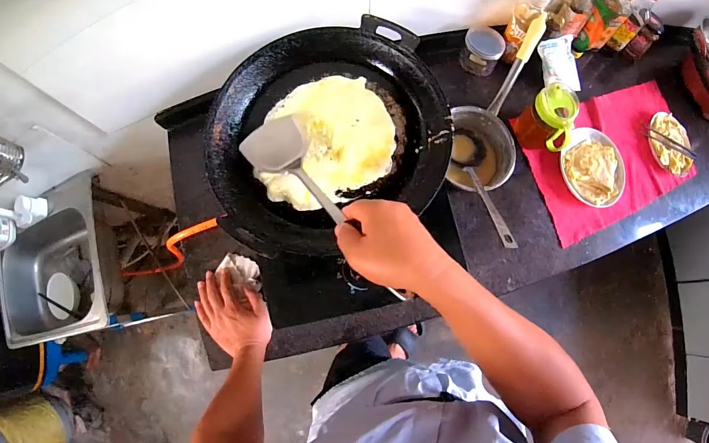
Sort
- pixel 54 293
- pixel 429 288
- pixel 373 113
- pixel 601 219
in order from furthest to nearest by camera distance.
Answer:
pixel 54 293 > pixel 601 219 > pixel 373 113 > pixel 429 288

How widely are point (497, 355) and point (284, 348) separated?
41.7cm

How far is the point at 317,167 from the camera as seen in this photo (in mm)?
542

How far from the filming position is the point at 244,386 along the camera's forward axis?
46.6 centimetres

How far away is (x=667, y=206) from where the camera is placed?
2.170ft

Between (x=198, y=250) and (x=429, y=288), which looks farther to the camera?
(x=198, y=250)

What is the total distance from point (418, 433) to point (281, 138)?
0.442 meters

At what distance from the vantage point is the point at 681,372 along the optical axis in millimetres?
1204

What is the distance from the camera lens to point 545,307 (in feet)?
4.137

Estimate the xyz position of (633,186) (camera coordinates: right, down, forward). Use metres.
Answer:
(0.636, -0.082, 0.665)

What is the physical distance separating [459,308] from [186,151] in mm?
628

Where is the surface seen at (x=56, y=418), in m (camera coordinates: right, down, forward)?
(-1.347, 0.887, 1.073)

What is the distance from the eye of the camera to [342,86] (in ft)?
1.884

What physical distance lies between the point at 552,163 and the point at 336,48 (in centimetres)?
48.7

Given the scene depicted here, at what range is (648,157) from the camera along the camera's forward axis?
66.9cm

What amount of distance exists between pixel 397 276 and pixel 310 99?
34.8 centimetres

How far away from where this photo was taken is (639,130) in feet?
2.244

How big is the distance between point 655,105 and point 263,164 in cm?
96.0

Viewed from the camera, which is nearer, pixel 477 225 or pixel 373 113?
pixel 373 113

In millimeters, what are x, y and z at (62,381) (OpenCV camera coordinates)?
(-1453, 793, 1279)

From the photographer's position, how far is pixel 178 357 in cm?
138.4

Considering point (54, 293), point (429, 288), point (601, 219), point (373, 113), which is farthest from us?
point (54, 293)

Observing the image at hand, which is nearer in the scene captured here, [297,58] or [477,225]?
[297,58]
